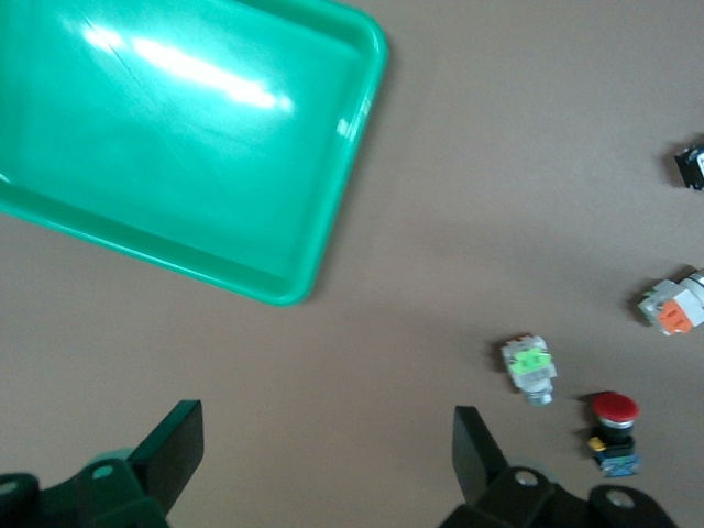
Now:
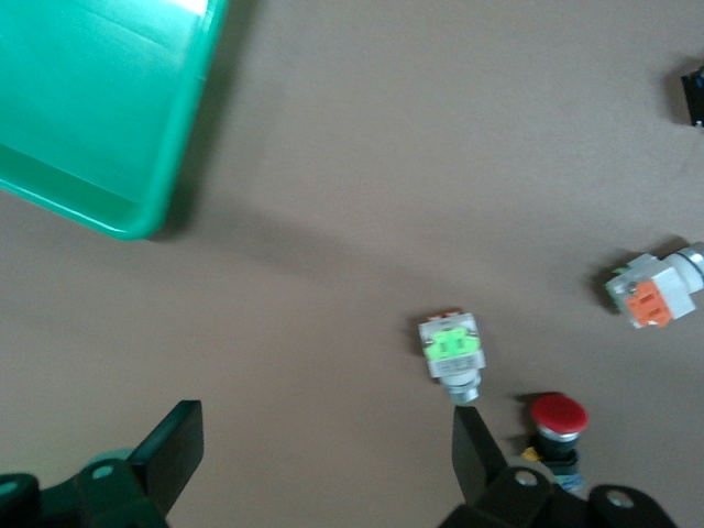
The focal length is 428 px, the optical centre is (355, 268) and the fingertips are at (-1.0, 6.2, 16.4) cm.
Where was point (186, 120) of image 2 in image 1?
[331, 215]
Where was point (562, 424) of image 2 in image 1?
[618, 415]
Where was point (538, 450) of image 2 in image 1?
[602, 438]
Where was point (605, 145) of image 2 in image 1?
[626, 206]
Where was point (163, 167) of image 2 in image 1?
[314, 252]
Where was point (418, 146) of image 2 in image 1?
[490, 219]
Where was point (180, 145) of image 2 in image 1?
[326, 234]
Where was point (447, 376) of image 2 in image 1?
[527, 385]
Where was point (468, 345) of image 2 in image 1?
[542, 360]
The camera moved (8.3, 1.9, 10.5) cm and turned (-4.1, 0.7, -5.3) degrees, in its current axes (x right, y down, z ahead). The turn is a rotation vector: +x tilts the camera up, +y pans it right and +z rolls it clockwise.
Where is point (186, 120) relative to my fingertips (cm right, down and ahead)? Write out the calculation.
Match in image 1: (331, 215)
Lens distortion: small
Corrected for the turn = (331, 215) rotated by (4.1, -0.7, 5.3) degrees = (332, 181)
Disparity in x = 332 - 186 = 146 px
Pixels from centre = 332 - 355 = -23 px
Depth = (focal length * move right - pixels from centre * move ahead) / disparity = (428 * 8.3 - (-23) * 10.5) / 146 = (3552.4 - (-241.5)) / 146 = 3793.9 / 146 = 26.0 cm
Right of the camera: about -10.4 cm
Down from the camera: about -9.1 cm
Offset = (right, down, depth) - fingertips = (-10.4, -9.1, 26.0) - (-1.0, 6.2, 16.4) = (-9.4, -15.3, 9.6) cm
Between the fingers? no
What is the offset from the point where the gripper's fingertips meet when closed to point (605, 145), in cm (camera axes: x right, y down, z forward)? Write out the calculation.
Match in image 1: (626, 206)
Lens distortion: small
Corrected for the turn = (626, 206) rotated by (4.1, -0.7, 5.3) degrees = (628, 200)
Disparity in y = 200 - 145 = 55 px
Pixels from centre = 200 - 268 = -68 px
Depth = (focal length * move down - pixels from centre * move ahead) / disparity = (428 * 1.9 - (-68) * 10.5) / 55 = (813.2 - (-714)) / 55 = 1527.2 / 55 = 27.8 cm
Right of the camera: about 16.4 cm
Down from the camera: about -8.1 cm
Offset = (right, down, depth) - fingertips = (16.4, -8.1, 27.8) - (-1.0, 6.2, 16.4) = (17.4, -14.3, 11.4) cm
Between the fingers? no
